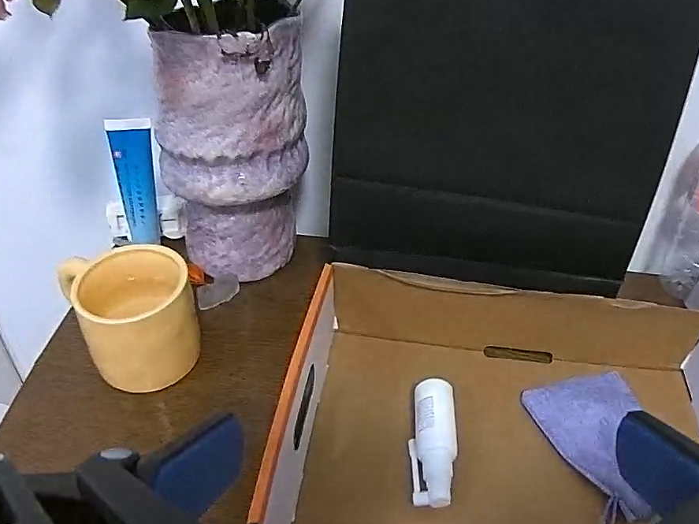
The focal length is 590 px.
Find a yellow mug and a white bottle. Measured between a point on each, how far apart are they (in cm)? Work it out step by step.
Yellow mug: at (128, 325), depth ~ 37.5 cm
White bottle: at (434, 446), depth ~ 38.9 cm
Difference in the image plane ~ 23.1 cm
Depth difference = 38.9 - 37.5 = 1.4 cm
Distance = sqrt(difference in the image plane**2 + depth difference**2) = sqrt(23.1**2 + 1.4**2) = 23.1 cm
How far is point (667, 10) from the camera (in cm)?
35.6
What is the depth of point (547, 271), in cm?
49.6
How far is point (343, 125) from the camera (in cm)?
42.6
